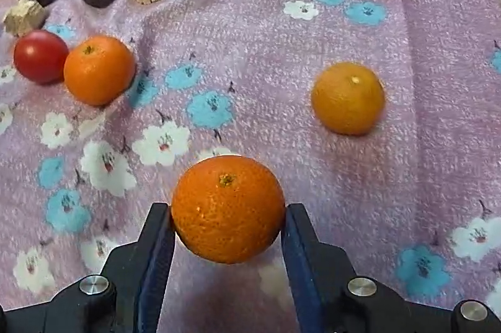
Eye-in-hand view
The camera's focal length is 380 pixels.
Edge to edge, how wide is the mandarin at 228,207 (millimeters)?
About 33 mm, judging by the image.

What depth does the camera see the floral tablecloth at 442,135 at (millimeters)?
It's roughly 160 mm from the lens.

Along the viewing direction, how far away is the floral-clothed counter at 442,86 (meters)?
The camera is 0.177 m from the floral-clothed counter at 442,86.

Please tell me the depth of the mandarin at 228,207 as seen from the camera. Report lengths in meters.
The mandarin at 228,207 sits about 0.103 m away.

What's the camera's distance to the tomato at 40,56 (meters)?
Somewhere near 0.183 m.

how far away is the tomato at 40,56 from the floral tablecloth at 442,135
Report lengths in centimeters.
Roughly 20.6 cm.

